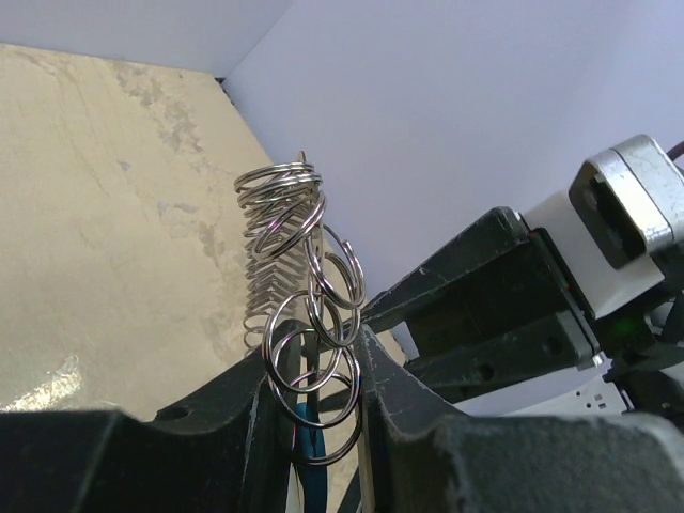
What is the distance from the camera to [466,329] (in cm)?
20.9

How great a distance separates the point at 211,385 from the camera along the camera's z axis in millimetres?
88

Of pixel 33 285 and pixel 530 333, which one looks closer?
pixel 530 333

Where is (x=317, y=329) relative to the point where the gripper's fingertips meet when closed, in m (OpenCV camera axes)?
(-0.001, -0.003, -0.022)

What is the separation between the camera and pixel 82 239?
444 millimetres

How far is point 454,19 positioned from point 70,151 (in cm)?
62.4

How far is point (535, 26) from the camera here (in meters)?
0.67

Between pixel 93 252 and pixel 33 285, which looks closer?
pixel 33 285

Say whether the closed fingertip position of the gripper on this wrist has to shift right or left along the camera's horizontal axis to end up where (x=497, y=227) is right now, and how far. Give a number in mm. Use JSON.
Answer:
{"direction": "right", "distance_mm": 76}

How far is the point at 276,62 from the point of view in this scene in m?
0.84

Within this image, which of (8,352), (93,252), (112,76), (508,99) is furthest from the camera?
(508,99)

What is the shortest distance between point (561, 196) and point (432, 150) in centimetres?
61.8

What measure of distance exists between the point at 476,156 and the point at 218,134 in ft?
1.53

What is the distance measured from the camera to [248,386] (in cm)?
8.7

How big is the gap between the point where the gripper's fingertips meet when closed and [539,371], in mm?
100

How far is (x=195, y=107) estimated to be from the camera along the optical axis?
0.73 metres

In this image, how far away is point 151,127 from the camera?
61.4 centimetres

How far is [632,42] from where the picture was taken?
0.63 metres

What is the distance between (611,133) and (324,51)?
1.738ft

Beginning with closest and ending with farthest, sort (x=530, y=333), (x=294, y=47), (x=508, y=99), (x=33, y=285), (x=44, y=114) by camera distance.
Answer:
(x=530, y=333)
(x=33, y=285)
(x=44, y=114)
(x=508, y=99)
(x=294, y=47)

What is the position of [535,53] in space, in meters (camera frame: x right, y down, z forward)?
(0.308, -0.338, 0.678)

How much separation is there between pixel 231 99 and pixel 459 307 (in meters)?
0.84

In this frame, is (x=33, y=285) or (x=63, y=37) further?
(x=63, y=37)

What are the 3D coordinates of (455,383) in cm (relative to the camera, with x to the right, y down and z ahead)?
(5.1, 5.8, 19.7)

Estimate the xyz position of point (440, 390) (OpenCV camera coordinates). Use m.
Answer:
(0.044, 0.063, 0.200)

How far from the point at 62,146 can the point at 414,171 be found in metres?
0.56

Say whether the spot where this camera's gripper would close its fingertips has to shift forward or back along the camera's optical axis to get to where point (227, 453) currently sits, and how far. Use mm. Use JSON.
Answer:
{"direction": "back", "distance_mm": 93}
